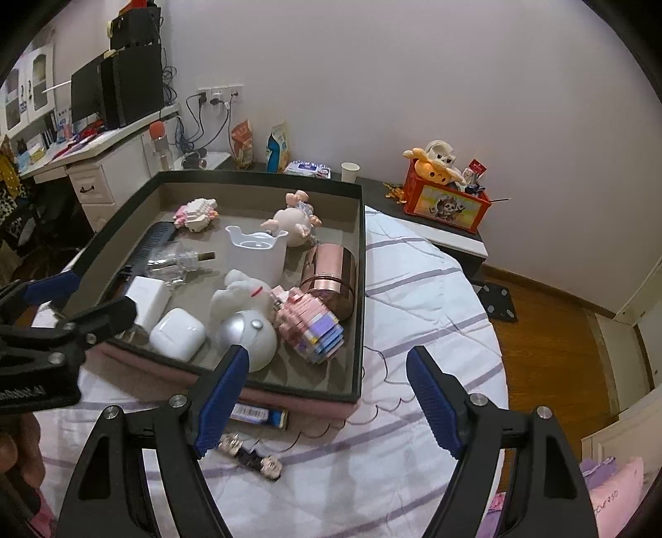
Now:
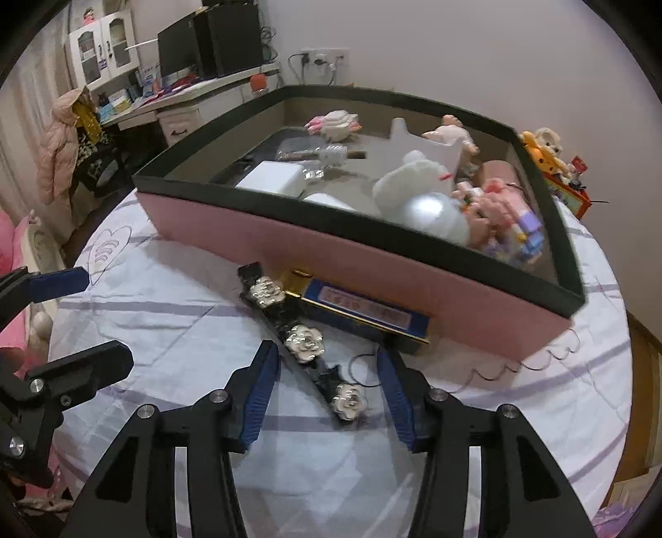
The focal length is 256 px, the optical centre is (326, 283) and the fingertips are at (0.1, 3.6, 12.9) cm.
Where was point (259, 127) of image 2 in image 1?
[137, 223]
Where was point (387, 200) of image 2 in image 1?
[215, 317]
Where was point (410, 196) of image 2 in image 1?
[229, 315]
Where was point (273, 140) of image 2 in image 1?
[149, 236]
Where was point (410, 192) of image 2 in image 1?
[229, 311]
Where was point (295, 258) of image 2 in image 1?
[160, 376]
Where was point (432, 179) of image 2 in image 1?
[245, 297]
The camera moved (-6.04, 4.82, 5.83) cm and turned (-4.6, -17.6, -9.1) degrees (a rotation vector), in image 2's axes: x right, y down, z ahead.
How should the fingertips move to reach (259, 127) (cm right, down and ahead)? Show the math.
Match in image 1: (137, 223)
Lens distortion: too large to triangulate
Depth by eye: about 24.3 cm
Right of the camera: about -7.6 cm
Down from the camera: about -17.6 cm
From the fingertips = (right, down, depth) - fingertips = (-7.6, -17.6, 24.3) - (0.1, 3.6, 12.9) = (-7.7, -21.2, 11.4) cm
Between the fingers? no
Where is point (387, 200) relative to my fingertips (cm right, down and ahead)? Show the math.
Match in image 1: (215, 317)
Lens distortion: too large to triangulate
Depth by eye: about 13.9 cm
Right of the camera: about 3.5 cm
Down from the camera: about -4.8 cm
From the fingertips = (right, down, depth) - fingertips = (3.5, -4.8, 13.9) - (0.1, 3.6, 12.9) = (3.4, -8.4, 1.0) cm
Between the fingers? no
